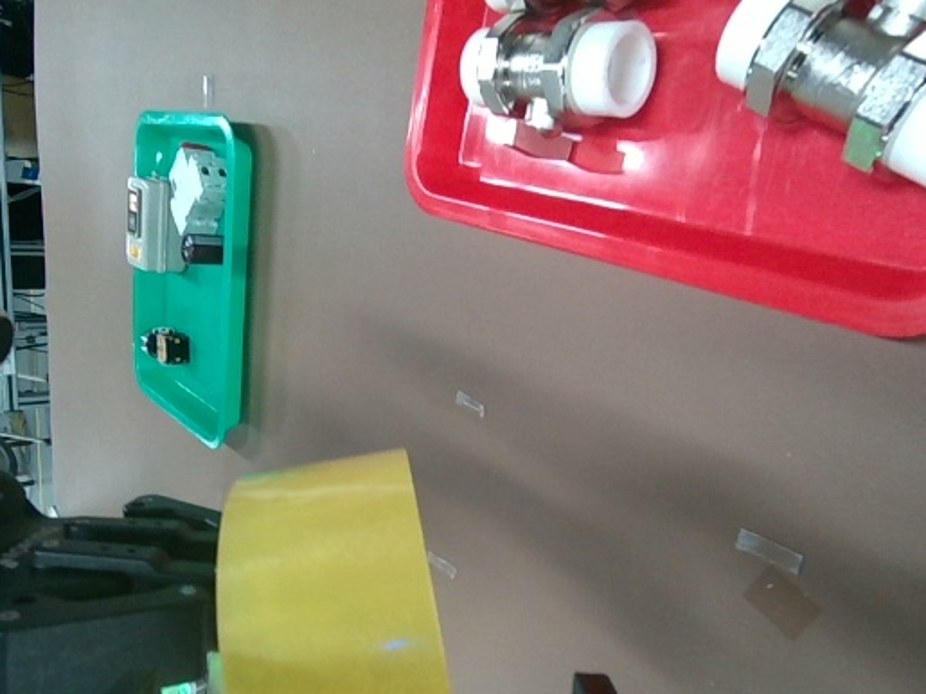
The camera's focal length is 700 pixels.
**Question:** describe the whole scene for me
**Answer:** A brown surface carries a red tray with metal fittings that have white ends, and a green tray with a few small electrical-looking parts. A black mechanism with a wide yellow piece reaches in from the lower left, and small clear strips are stuck to the surface. Some cluttered shelving or equipment shows along the left edge.

**Question:** What lateral correction lines the TCP up with the tape near (337, 630)?
**Answer:** About 11 millimetres left, I think.

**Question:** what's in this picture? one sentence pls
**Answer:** A wrist-camera view of a brown work surface with a red tray of metal and white fittings, a green tray of small parts, and a black and yellow gripper part in the foreground.

**Question:** Depth to the tape near (337, 630), please.
**Answer:** It's about 188 millimetres away.

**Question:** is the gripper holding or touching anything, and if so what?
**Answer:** Nothing that I can see

**Question:** Up-down offset from the TCP line to the tape near (337, 630), per the wrist camera?
**Answer:** About 4 millimetres up.

